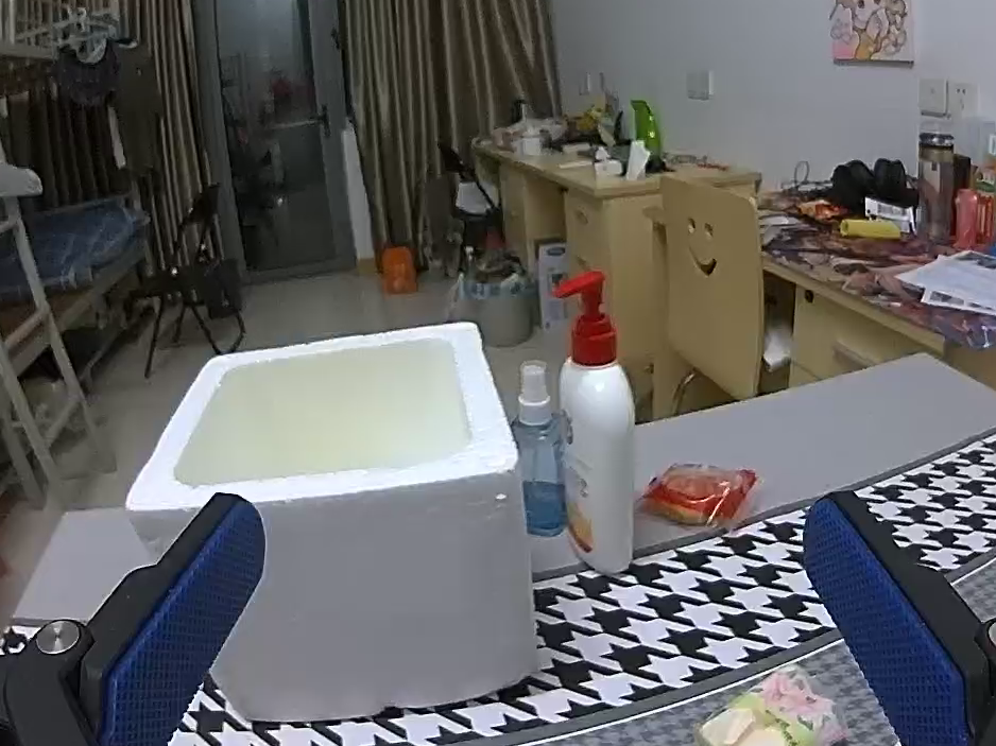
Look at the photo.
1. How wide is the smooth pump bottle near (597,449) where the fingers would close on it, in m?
Around 0.042 metres across.
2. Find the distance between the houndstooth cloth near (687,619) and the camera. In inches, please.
Roughly 14.3 inches from the viewpoint.
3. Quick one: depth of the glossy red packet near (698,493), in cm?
Maybe 45.2 centimetres.
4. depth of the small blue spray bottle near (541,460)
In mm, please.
441 millimetres or so.
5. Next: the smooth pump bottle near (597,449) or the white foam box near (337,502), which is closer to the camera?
I'd say the white foam box.
